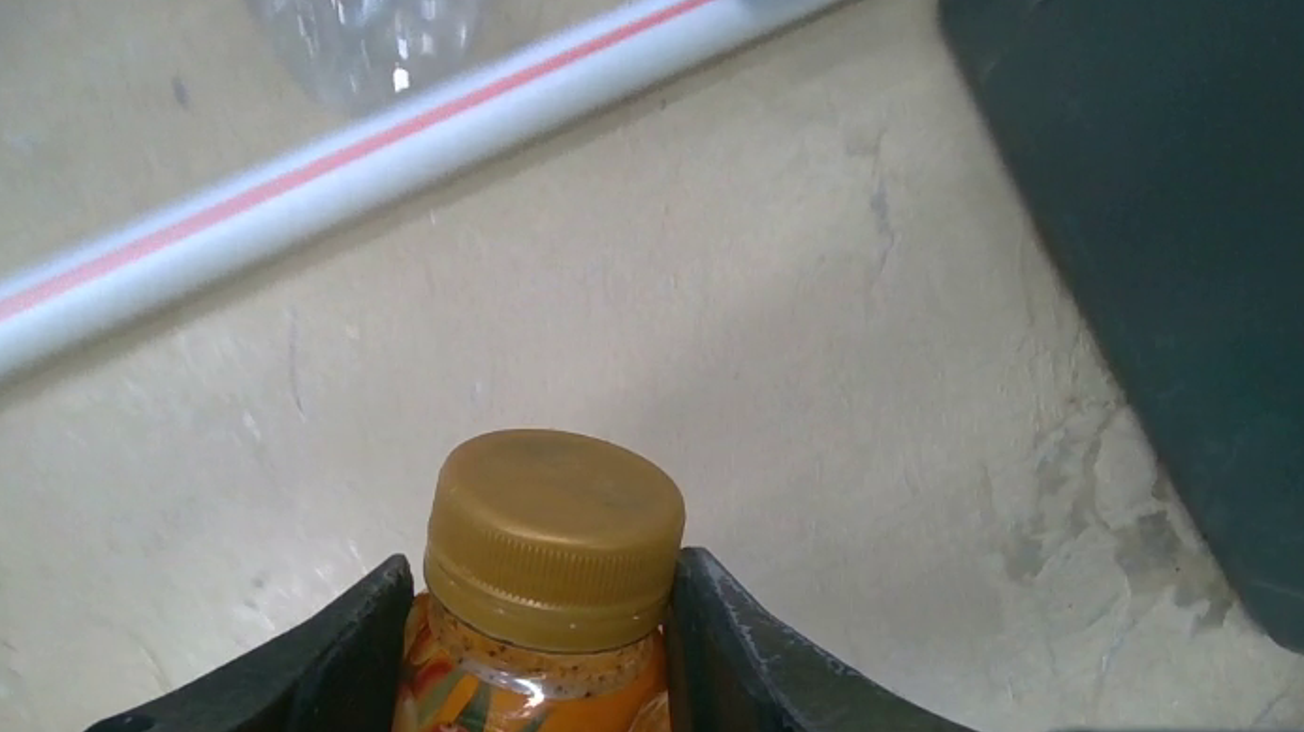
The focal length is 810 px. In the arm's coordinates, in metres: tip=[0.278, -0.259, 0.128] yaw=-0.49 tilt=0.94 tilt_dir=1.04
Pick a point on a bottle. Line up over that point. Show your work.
Bottle: pixel (369, 29)
Spot straight below the gripper: (553, 561)
Offset right in the picture ≈ -0.061 m
Offset up in the picture ≈ 0.167 m
Picture right, in the arm's axes = (cos(yaw), sin(yaw)) = (cos(-0.49), sin(-0.49)) = (0.882, -0.471)
Picture up, in the arm's axes = (-sin(yaw), cos(yaw)) = (0.471, 0.882)
Move = offset right × picture right + offset up × picture up = -0.061 × (0.882, -0.471) + 0.167 × (0.471, 0.882) = (0.025, 0.176) m
New position = tip + move = (0.278, -0.259) + (0.025, 0.176) = (0.303, -0.083) m
Distance to move = √(0.025² + 0.176²) = 0.178 m
Lined up to begin with (within 0.02 m)? 0.178 ≥ 0.02, so no
